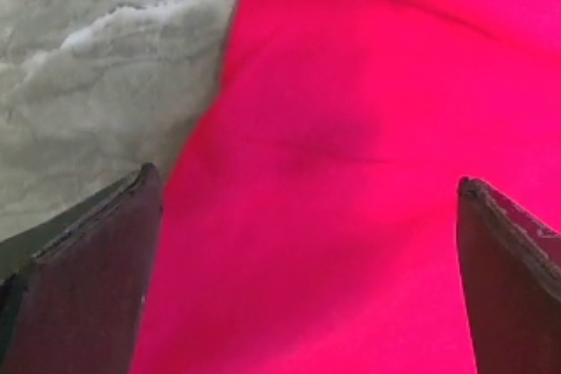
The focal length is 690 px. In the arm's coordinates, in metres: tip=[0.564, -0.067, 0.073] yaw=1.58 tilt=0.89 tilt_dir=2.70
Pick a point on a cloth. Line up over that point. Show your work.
Cloth: pixel (464, 7)
Where the gripper would land: (233, 155)
Offset right in the image ≈ 0.070 m
Offset up in the image ≈ 0.042 m
Image right, in the arm's axes = (cos(yaw), sin(yaw)) = (cos(1.58), sin(1.58)) = (-0.009, 1.000)
Image up, in the arm's axes = (-sin(yaw), cos(yaw)) = (-1.000, -0.009)
Move = offset right * image right + offset up * image up = 0.070 * (-0.009, 1.000) + 0.042 * (-1.000, -0.009) = (-0.043, 0.070) m
Target = tip + move = (0.564, -0.067) + (-0.043, 0.070) = (0.521, 0.003) m
Distance to move = sqrt((-0.043)^2 + 0.070^2) = 0.082 m
Lined up to begin with (within 0.02 m)? 0.082 >= 0.02, so no
